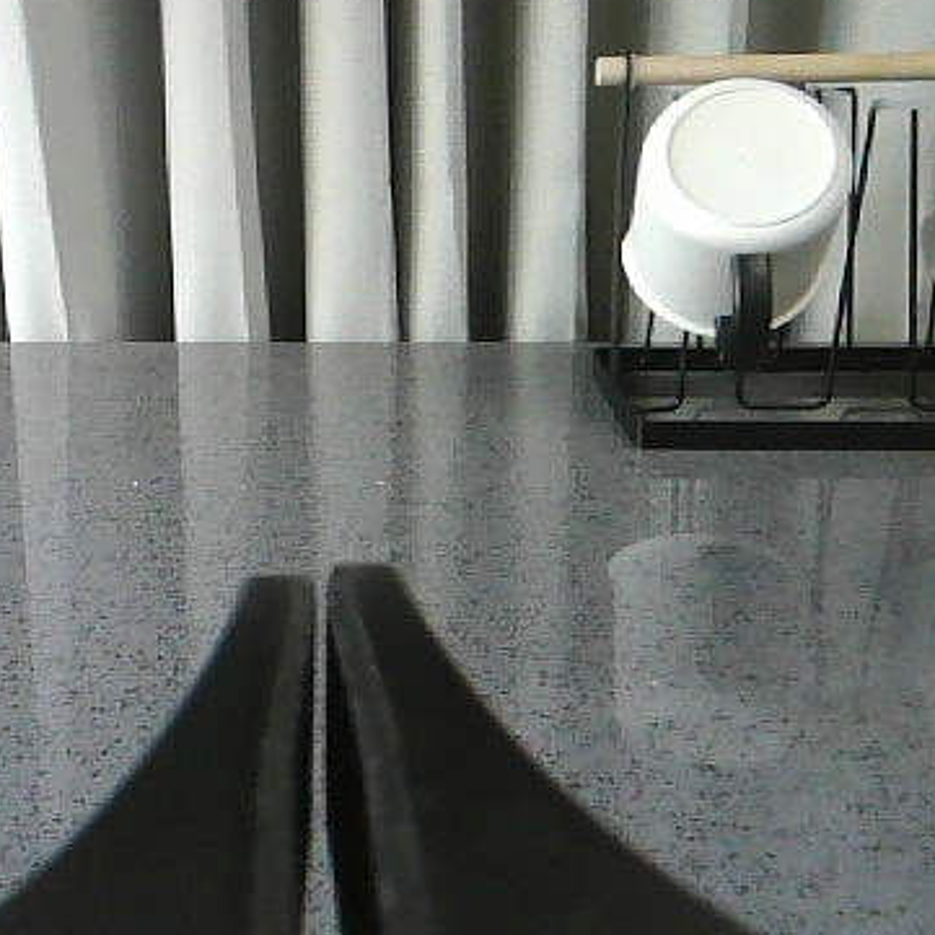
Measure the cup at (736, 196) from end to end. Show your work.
Actual size ≈ 11.6 cm
Opposite edges: (689, 330), (777, 84)
Size in pixels = √((777 − 689)² + (330 − 84)²) = 261 px
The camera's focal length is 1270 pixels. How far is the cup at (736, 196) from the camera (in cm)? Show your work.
Depth = focal length × actual size / size in pixels = 1270 × 11.6 / 261 = 56.4 cm
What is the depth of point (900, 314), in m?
0.719
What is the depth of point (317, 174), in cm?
77.6
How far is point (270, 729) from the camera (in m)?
0.084
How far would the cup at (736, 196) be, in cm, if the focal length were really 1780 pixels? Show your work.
Depth = focal length × actual size / size in pixels = 1780 × 11.6 / 261 = 79.1 cm
